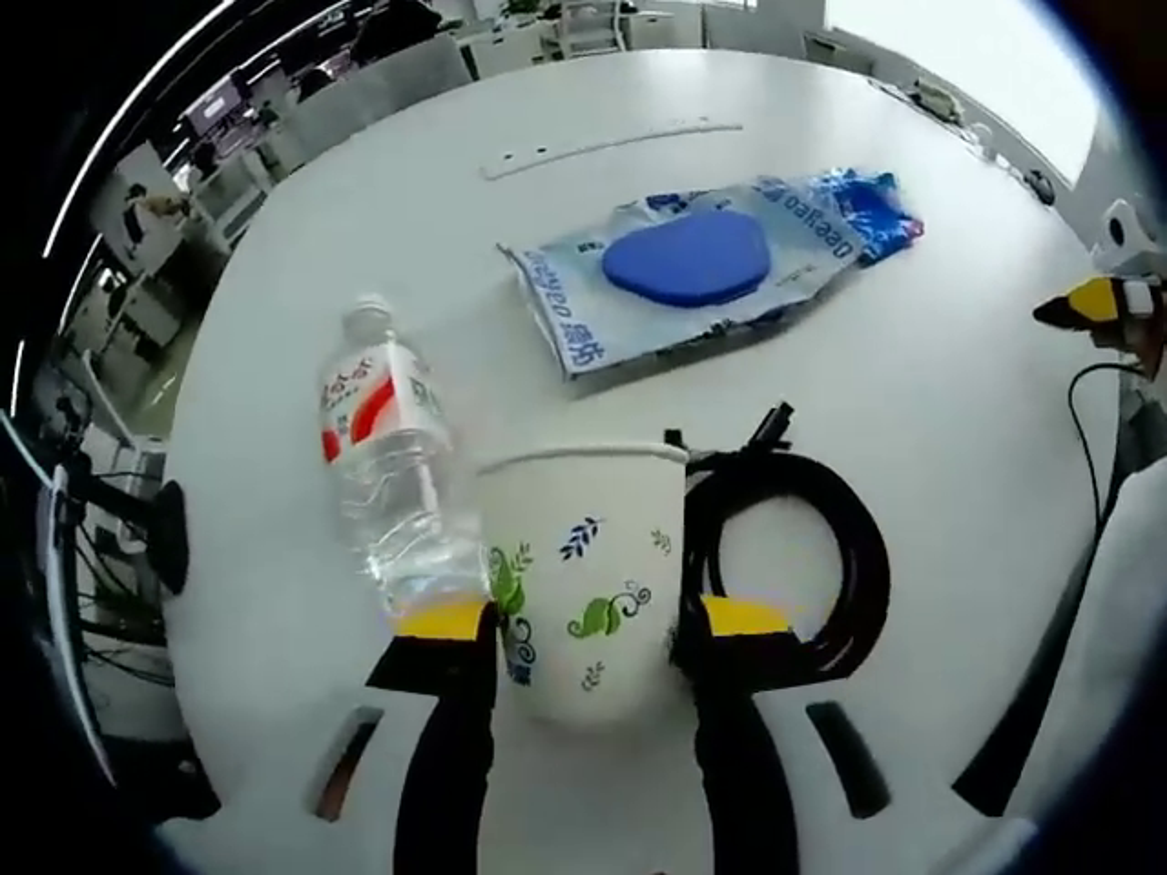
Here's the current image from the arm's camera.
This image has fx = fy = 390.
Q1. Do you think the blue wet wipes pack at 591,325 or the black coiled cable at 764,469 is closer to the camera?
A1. That would be the black coiled cable.

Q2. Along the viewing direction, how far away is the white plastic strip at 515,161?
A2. 12.1 inches, roughly.

